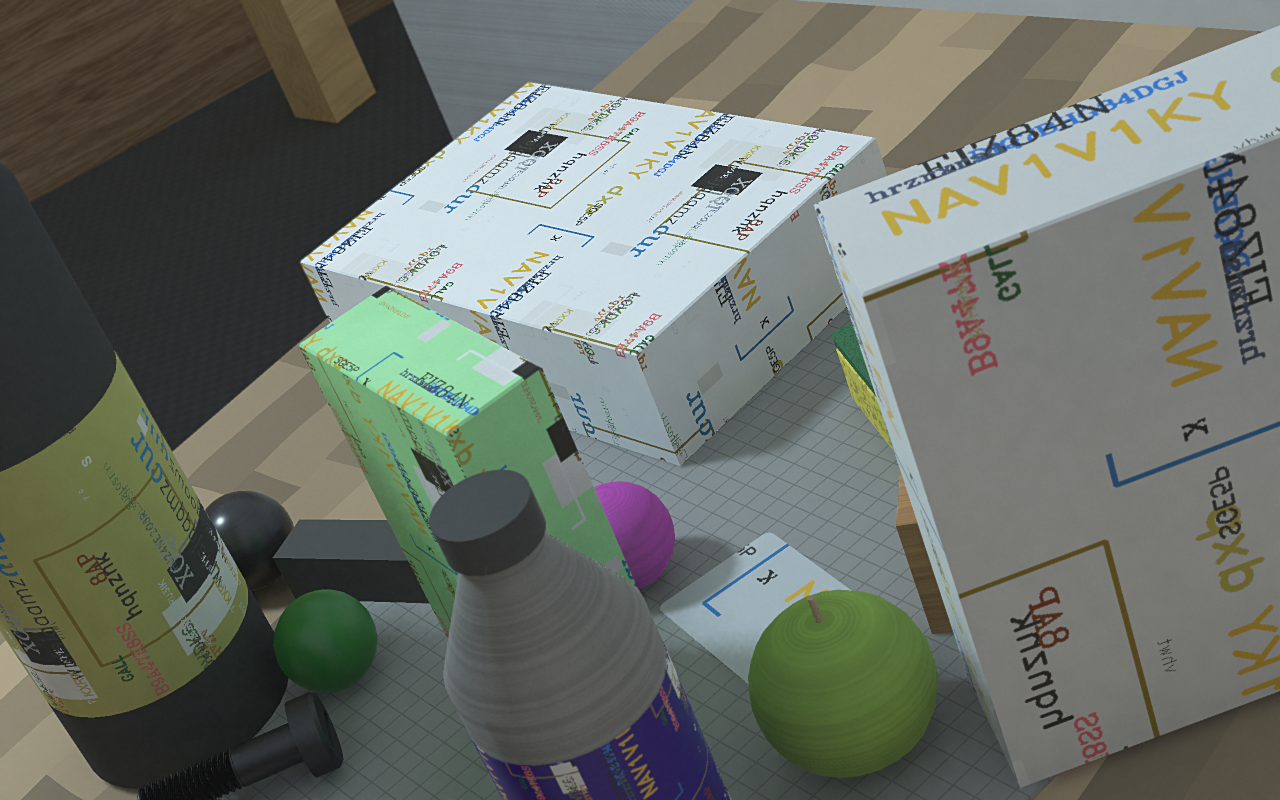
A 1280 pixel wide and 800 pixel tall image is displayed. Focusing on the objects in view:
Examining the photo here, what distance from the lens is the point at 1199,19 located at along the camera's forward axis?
1150 millimetres

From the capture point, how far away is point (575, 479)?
677mm

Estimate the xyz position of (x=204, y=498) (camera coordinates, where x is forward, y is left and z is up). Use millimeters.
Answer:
(992, 200, -45)

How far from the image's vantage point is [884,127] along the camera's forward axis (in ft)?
3.483

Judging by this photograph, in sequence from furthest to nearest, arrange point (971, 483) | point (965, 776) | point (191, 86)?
point (191, 86) > point (965, 776) > point (971, 483)

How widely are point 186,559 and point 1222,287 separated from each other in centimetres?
39.7

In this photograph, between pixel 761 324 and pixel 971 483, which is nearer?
pixel 971 483

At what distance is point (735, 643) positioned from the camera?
0.789 meters

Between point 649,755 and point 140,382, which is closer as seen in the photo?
point 649,755

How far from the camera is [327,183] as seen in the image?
118.42 inches

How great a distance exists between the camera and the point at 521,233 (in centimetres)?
96.3

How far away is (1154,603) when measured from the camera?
2.163 feet

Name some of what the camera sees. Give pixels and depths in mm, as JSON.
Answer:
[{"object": "ball", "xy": [325, 641], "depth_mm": 818}, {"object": "box", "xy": [617, 253], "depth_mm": 922}]

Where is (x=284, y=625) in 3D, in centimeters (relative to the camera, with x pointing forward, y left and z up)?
(82.6, 13.6, -8.6)

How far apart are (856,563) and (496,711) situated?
23.3 cm

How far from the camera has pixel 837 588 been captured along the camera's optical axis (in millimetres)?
795

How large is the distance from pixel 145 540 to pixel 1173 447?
1.216 ft

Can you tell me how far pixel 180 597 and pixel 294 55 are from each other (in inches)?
94.36
